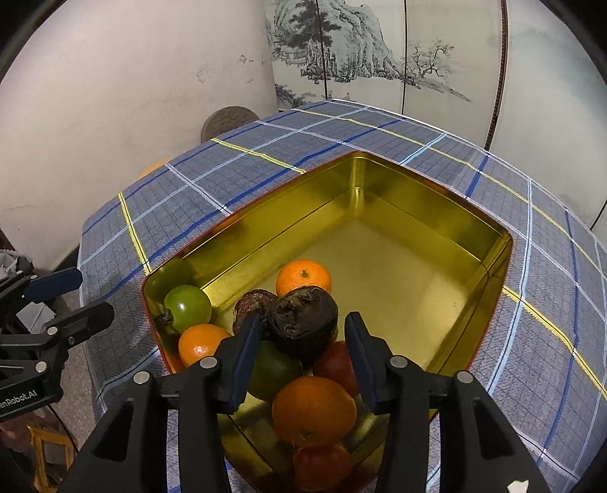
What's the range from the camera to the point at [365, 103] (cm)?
The point at [365, 103] sits about 98.4 centimeters away.
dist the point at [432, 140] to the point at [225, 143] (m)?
Around 0.391 meters.
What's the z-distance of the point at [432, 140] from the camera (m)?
It's about 0.345 meters away.
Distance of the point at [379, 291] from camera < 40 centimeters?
yes
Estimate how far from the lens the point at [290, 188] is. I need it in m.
Around 0.188 meters.
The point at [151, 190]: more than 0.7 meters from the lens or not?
no
